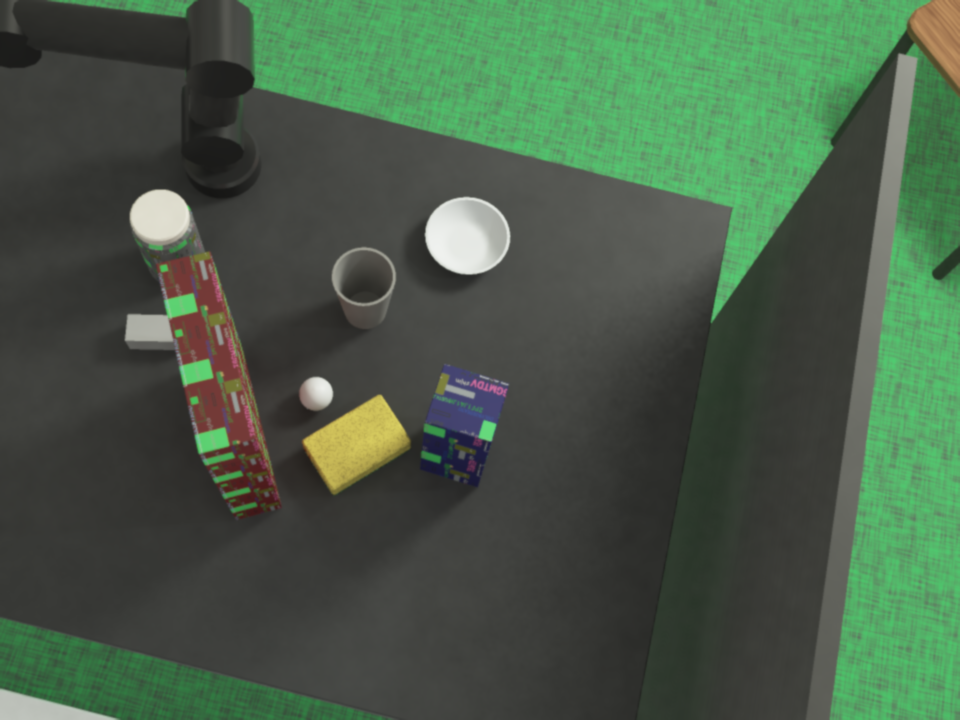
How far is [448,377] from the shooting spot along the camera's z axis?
1266mm

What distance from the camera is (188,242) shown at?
4.604 feet

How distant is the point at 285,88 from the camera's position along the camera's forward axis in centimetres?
268.6

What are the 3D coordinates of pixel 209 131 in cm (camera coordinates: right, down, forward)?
(-31.9, -27.0, 140.6)

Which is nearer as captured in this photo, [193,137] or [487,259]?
[193,137]

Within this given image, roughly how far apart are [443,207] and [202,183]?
306 mm

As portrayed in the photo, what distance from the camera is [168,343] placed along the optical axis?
4.735 feet

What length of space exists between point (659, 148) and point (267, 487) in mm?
1659

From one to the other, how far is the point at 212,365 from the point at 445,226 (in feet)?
1.570

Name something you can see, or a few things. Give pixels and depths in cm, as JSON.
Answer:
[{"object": "box", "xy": [218, 385], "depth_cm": 114.4}, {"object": "bowl", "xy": [467, 235], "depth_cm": 154.2}]

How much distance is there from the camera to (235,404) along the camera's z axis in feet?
3.735

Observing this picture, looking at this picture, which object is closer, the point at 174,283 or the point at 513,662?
the point at 174,283

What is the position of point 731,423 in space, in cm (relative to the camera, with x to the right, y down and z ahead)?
(33.9, 8.6, 160.8)

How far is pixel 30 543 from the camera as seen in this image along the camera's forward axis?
1.373m

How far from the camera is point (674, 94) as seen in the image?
275.5 centimetres

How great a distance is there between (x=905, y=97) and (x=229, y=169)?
80.8 cm

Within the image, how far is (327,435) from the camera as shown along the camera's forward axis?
140.8cm

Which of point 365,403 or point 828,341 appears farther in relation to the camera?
point 365,403
